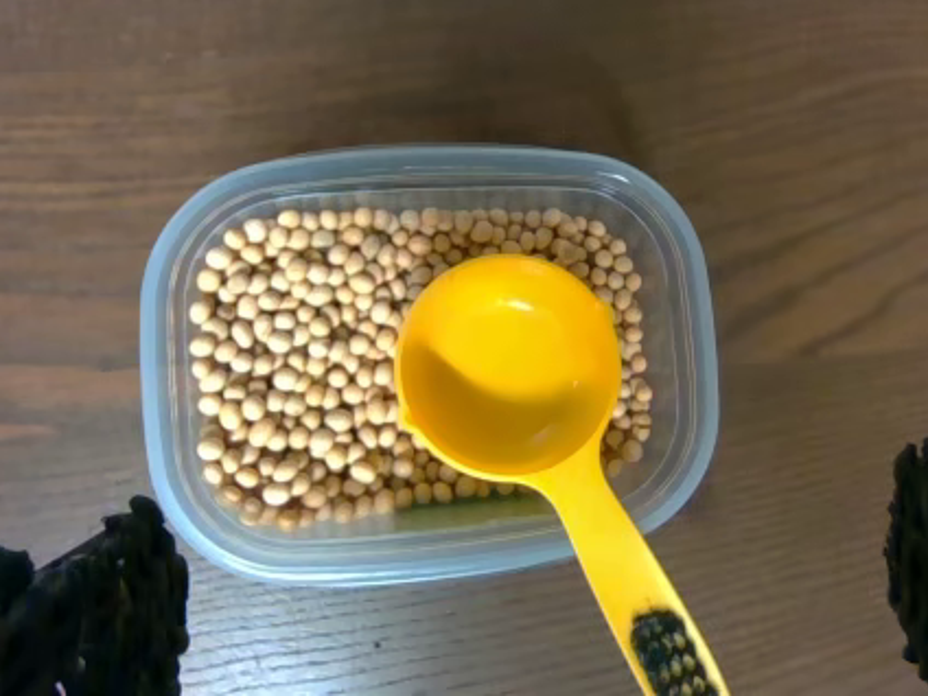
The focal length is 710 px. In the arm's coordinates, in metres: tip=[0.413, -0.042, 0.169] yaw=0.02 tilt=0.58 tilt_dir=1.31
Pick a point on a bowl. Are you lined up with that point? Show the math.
Bowl: at (469, 539)
Where the gripper would land: (442, 470)
Error right in the image ≈ 0.009 m
Error up in the image ≈ -0.020 m
Image right, in the arm's axes = (cos(yaw), sin(yaw)) = (cos(0.02), sin(0.02)) = (1.000, 0.020)
Image up, in the arm's axes = (-sin(yaw), cos(yaw)) = (-0.020, 1.000)
Move = error right × image right + error up × image up = 0.009 × (1.000, 0.020) + (-0.020) × (-0.020, 1.000) = (0.009, -0.020) m
Target = tip + move = (0.413, -0.042) + (0.009, -0.020) = (0.422, -0.062) m
Length of the move = √(0.009² + (-0.020)²) = 0.022 m
Lined up (within 0.02 m)? 0.022 ≥ 0.02, so no
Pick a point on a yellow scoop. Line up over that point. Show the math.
Yellow scoop: at (508, 377)
Where the gripper would land: (442, 470)
Error right in the image ≈ 0.020 m
Error up in the image ≈ 0.027 m
Image right, in the arm's axes = (cos(yaw), sin(yaw)) = (cos(0.02), sin(0.02)) = (1.000, 0.020)
Image up, in the arm's axes = (-sin(yaw), cos(yaw)) = (-0.020, 1.000)
Move = error right × image right + error up × image up = 0.020 × (1.000, 0.020) + 0.027 × (-0.020, 1.000) = (0.019, 0.027) m
Target = tip + move = (0.413, -0.042) + (0.019, 0.027) = (0.432, -0.015) m
Length of the move = √(0.019² + 0.027²) = 0.033 m
Lined up before the move (within 0.02 m)? 0.033 ≥ 0.02, so no
